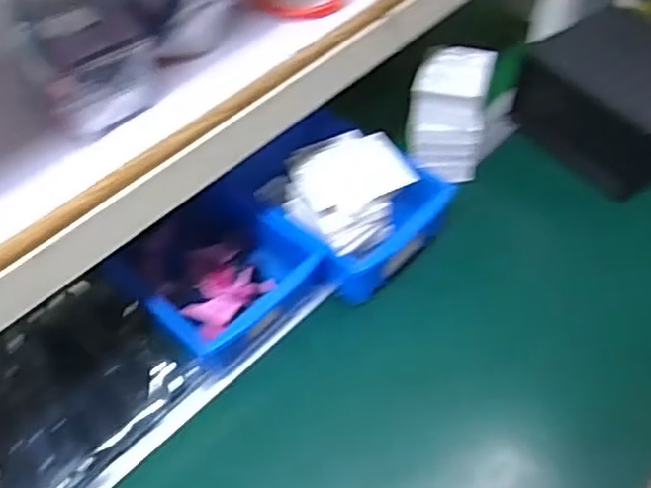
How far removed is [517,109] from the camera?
0.720 meters

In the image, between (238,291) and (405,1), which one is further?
(238,291)

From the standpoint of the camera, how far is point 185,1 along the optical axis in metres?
0.427

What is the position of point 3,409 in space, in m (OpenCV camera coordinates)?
(-0.247, 0.127, 0.522)

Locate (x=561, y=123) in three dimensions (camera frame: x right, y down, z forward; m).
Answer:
(0.239, -0.122, 0.688)

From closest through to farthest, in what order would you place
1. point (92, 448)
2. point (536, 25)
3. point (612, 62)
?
point (92, 448)
point (612, 62)
point (536, 25)

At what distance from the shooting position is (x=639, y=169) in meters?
0.657

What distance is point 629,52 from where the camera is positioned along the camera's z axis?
2.140ft

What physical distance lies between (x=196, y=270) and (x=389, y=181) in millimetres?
190

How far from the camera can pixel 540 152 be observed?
2.338ft

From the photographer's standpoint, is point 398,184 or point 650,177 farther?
point 650,177

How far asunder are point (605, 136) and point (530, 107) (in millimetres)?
83

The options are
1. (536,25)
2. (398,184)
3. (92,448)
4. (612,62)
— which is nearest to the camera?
(92,448)

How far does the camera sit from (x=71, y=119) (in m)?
0.402

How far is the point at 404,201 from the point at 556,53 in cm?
24.1

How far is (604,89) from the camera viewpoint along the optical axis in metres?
0.656

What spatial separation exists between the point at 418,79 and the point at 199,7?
25.3 cm

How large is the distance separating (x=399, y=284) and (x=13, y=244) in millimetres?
346

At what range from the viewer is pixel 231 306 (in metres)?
0.590

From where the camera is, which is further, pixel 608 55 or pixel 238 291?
pixel 608 55

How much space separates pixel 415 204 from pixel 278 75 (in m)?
0.175

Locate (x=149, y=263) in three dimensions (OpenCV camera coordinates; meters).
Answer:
(-0.155, 0.017, 0.600)

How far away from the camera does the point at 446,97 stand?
619mm
